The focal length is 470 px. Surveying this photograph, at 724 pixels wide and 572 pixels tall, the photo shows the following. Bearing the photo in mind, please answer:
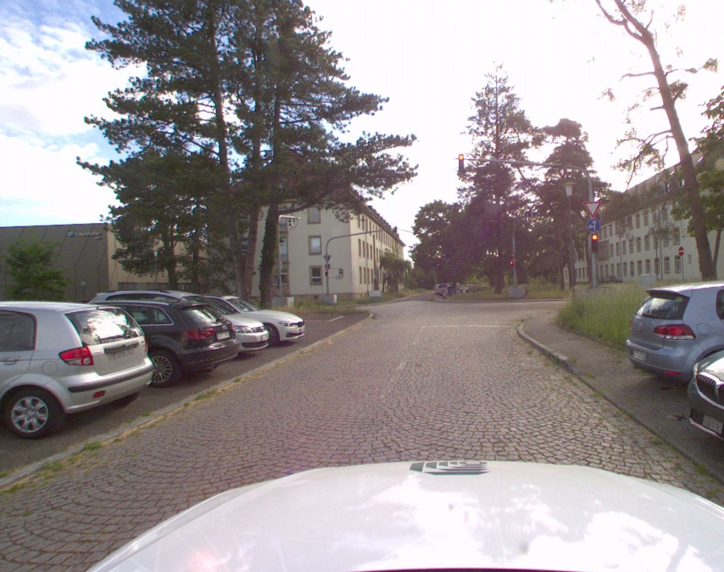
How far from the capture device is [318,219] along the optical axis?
6228 centimetres

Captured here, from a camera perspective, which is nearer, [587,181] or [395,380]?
[395,380]

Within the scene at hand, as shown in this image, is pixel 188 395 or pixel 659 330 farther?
pixel 188 395

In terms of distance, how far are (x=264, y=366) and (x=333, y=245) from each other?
45526 mm

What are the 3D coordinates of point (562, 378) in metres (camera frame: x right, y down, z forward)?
(3.31, 1.50, 7.31)

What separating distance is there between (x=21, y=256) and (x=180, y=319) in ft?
155

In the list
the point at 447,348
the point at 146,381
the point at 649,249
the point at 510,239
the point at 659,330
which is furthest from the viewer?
the point at 649,249

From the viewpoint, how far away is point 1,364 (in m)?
6.03

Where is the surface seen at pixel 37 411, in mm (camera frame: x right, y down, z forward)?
(-3518, 1372, 5986)

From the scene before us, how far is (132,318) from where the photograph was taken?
7.21 meters

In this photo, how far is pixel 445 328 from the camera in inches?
639

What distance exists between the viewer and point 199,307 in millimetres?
8720

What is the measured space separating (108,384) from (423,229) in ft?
194

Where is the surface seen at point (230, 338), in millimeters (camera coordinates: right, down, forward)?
(-2351, 962, 9355)

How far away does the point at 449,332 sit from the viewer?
48.7 ft

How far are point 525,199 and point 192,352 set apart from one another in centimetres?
3849

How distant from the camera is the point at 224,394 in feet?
26.6

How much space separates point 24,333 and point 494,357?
7.46 meters

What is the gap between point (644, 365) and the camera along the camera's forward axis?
5933 millimetres

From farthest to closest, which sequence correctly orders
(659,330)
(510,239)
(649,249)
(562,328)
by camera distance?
(649,249) > (510,239) > (562,328) > (659,330)

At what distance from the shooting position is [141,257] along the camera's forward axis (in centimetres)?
5078

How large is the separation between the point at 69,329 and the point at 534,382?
6098 mm
